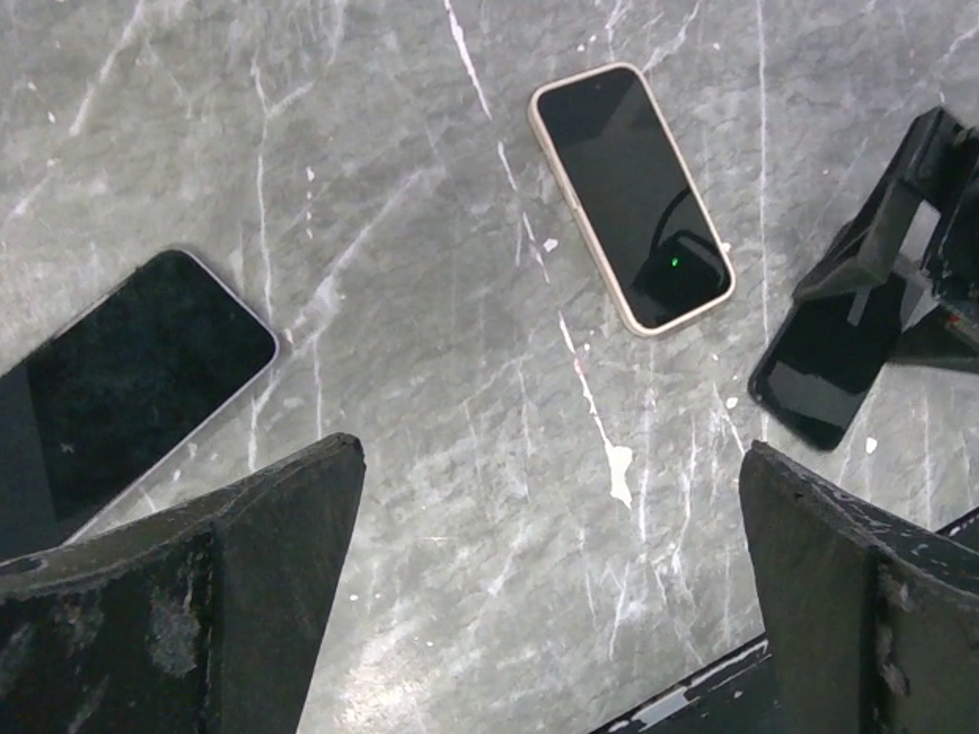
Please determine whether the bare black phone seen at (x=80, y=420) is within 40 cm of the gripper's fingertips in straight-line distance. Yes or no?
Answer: Yes.
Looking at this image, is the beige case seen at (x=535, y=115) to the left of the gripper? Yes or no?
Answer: Yes.
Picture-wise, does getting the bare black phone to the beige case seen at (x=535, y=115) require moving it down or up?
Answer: up
